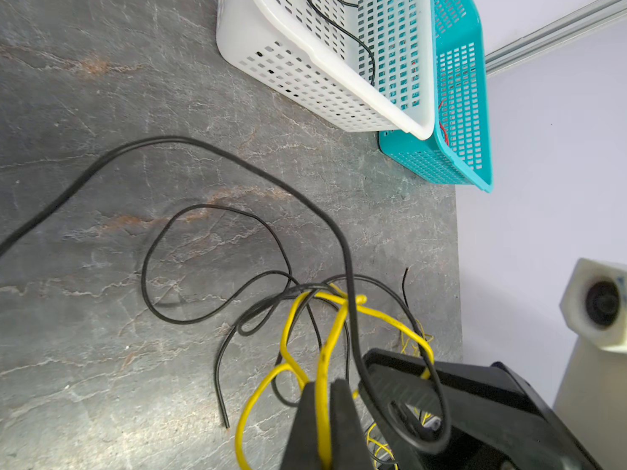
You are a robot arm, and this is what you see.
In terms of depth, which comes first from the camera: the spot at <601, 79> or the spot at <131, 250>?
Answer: The spot at <131, 250>.
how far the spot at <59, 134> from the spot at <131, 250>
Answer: 0.079 m.
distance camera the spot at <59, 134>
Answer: 0.182 m.
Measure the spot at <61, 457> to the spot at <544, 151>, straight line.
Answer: 0.844 m.
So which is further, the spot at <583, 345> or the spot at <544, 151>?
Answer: The spot at <544, 151>.
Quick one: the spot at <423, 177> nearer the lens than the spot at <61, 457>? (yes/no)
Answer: No.
